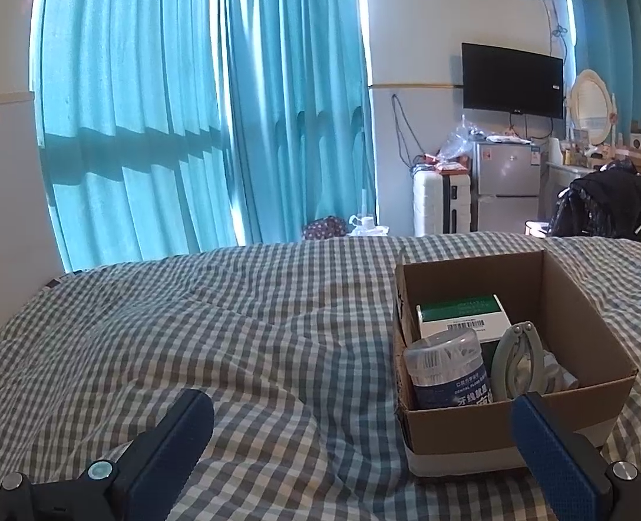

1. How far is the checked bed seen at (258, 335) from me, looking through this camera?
43.5 centimeters
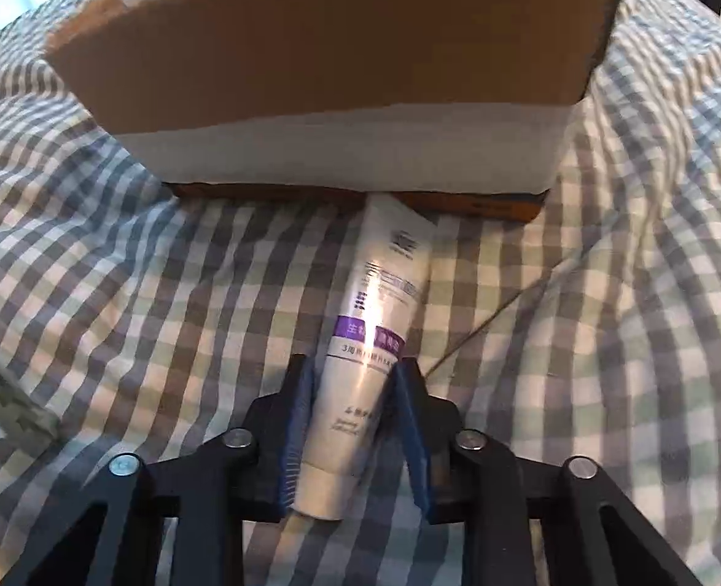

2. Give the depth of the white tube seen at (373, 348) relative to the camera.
11.5 centimeters
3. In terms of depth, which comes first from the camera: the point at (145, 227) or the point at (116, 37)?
the point at (116, 37)
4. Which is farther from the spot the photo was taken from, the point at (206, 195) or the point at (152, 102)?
the point at (206, 195)
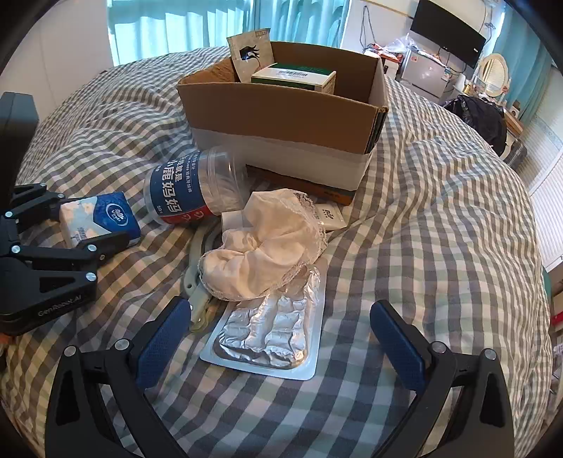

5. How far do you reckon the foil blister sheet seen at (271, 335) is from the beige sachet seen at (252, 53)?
32.7 centimeters
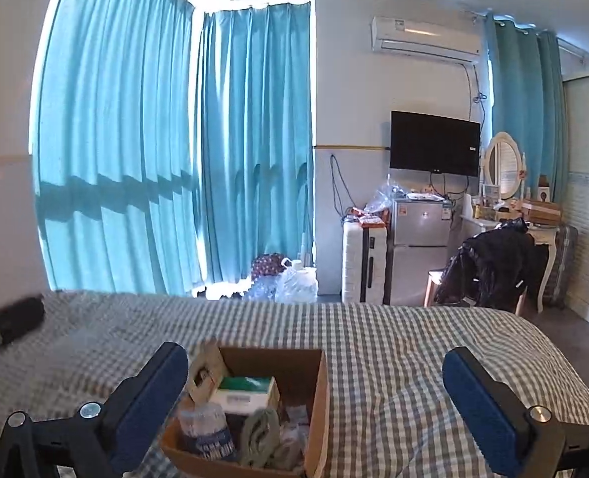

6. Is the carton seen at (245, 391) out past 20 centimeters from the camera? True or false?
true
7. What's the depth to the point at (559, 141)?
177.7 centimeters
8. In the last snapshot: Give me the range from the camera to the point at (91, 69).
98.9 centimeters
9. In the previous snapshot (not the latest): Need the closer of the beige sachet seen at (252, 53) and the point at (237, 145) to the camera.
the point at (237, 145)
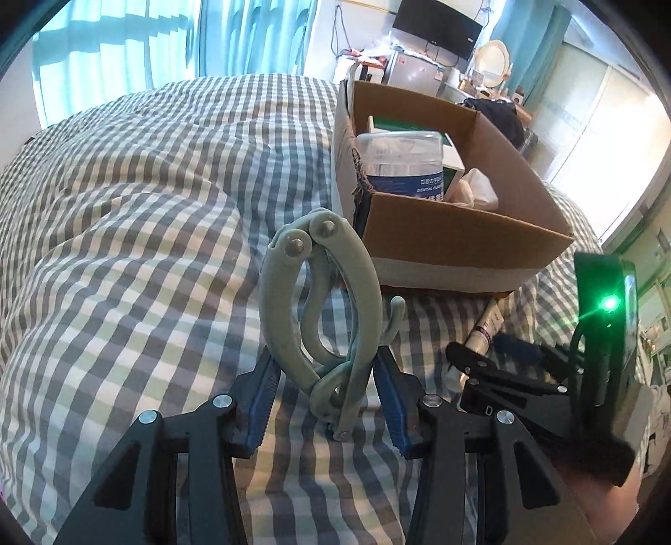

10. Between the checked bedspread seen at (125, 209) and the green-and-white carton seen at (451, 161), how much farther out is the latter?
4.4 centimeters
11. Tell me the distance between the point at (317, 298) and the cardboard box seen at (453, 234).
9.1 centimeters
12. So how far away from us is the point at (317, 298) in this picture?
10.4 centimeters
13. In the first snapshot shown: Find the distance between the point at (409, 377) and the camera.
25.8 centimeters
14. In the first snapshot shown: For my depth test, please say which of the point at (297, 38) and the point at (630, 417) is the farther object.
the point at (297, 38)
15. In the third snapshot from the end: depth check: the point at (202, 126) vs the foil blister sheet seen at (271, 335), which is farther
the point at (202, 126)
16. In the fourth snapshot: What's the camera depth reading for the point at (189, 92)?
205.3 centimeters
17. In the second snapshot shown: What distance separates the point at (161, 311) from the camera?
14.4 centimeters
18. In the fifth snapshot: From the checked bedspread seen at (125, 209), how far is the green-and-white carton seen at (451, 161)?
27.3 centimeters
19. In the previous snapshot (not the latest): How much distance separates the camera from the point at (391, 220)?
191.7 centimeters
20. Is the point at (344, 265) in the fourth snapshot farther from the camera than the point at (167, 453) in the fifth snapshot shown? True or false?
true
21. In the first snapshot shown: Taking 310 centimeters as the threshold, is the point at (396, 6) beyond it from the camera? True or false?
false
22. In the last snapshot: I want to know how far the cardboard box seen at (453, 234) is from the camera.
13.6 centimeters
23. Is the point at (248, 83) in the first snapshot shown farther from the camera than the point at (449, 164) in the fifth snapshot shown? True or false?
true
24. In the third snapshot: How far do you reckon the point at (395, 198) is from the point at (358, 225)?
7.0 centimeters
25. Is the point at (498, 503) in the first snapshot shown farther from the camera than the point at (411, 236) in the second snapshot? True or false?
true
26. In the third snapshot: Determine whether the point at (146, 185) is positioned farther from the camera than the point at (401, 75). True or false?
false
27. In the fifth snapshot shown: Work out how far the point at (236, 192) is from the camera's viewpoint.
23.2 centimeters
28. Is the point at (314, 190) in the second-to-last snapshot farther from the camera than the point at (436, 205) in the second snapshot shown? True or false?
true
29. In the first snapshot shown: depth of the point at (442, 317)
33.4 centimeters
